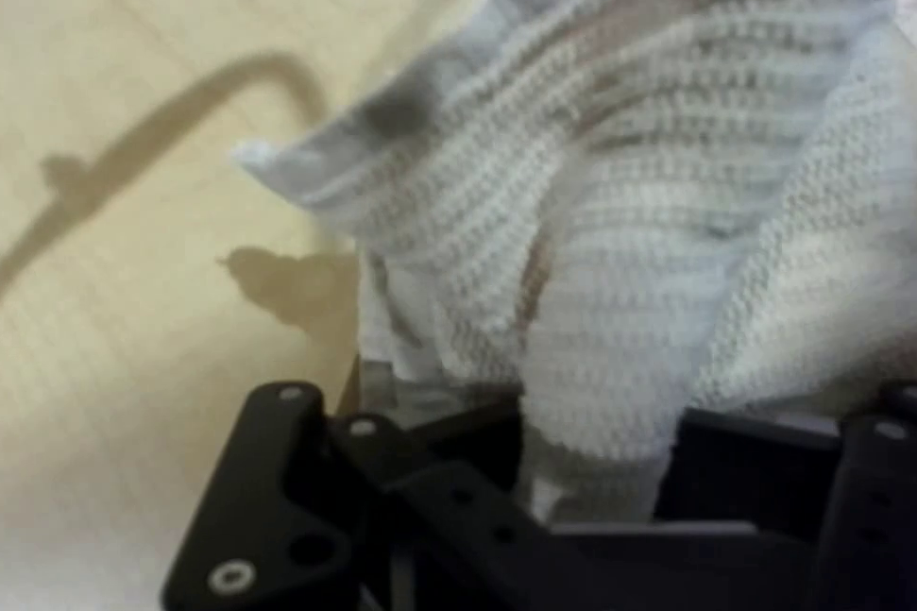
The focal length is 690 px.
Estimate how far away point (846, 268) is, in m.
0.137
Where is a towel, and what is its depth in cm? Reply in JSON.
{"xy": [619, 184], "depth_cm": 12.2}
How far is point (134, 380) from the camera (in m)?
0.157
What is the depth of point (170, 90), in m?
0.169
